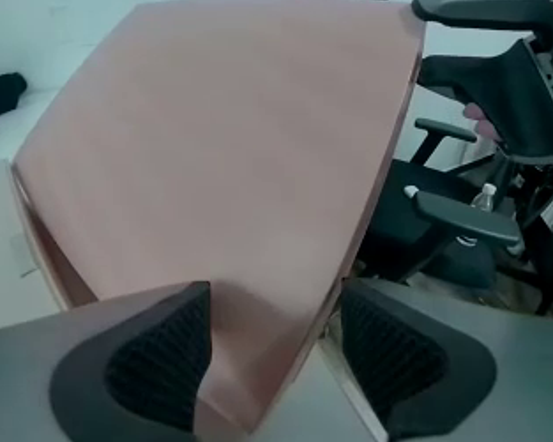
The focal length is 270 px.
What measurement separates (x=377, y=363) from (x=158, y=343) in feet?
0.22

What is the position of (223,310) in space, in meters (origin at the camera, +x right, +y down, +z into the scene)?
(-0.025, 0.043, 0.127)

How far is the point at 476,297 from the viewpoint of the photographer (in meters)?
0.95

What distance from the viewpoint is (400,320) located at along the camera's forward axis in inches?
2.88

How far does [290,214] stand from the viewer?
0.369 feet

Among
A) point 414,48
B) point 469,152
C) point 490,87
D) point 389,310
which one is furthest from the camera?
point 469,152

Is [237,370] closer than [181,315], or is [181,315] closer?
[181,315]

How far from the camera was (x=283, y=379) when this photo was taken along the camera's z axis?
10.7 cm

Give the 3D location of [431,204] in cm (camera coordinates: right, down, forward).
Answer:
(31.7, -2.2, 50.3)

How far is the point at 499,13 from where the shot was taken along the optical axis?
0.09m

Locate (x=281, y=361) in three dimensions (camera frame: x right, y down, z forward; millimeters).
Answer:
(2, 58, 109)

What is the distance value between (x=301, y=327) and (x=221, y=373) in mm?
42

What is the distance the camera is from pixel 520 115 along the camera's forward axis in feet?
0.41

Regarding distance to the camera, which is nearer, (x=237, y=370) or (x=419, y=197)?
(x=237, y=370)

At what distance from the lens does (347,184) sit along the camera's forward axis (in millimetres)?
110

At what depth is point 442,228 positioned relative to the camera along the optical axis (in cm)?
49.8

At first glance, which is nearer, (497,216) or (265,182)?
(265,182)

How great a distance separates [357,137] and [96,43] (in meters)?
0.72

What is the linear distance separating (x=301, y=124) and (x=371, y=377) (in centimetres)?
10.7

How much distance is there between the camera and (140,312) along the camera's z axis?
0.08 m

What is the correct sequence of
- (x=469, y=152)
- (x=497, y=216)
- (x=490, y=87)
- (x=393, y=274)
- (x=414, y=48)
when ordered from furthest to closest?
(x=469, y=152)
(x=393, y=274)
(x=497, y=216)
(x=490, y=87)
(x=414, y=48)

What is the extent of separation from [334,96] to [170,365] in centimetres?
12.8

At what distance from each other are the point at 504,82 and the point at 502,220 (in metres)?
0.44
